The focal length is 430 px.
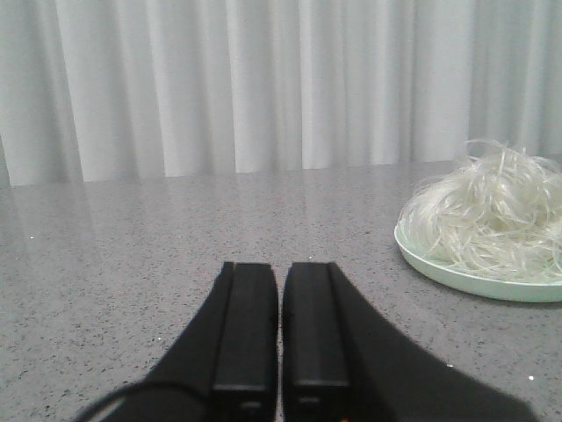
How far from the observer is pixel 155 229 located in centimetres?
53.0

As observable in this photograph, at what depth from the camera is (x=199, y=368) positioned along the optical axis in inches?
2.86

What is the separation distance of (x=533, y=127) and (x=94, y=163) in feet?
2.655

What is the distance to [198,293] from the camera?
0.367m

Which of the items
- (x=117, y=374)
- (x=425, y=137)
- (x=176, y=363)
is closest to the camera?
(x=176, y=363)

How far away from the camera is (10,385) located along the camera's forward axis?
269 millimetres

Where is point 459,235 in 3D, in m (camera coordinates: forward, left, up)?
(0.363, -0.149, -0.037)

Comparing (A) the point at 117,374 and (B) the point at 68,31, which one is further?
(B) the point at 68,31

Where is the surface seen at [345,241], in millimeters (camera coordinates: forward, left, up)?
(457, -68, -53)

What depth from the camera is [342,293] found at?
97 mm

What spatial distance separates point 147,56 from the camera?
2.483 feet

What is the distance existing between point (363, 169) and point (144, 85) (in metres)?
0.422

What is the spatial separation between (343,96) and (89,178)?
49.6cm

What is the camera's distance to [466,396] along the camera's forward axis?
61mm

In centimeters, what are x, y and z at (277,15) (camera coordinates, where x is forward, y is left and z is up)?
(74.7, 0.7, 30.4)

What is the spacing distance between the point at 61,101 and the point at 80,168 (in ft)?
0.414

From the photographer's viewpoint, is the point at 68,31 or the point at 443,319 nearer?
the point at 443,319

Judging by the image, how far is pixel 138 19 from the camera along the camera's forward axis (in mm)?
740

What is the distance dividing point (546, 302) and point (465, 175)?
4.59 inches

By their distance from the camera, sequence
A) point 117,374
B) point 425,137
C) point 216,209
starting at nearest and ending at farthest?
point 117,374
point 216,209
point 425,137

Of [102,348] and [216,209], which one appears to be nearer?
[102,348]

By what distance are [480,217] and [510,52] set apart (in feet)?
1.799

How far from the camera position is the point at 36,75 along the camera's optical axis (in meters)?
0.770
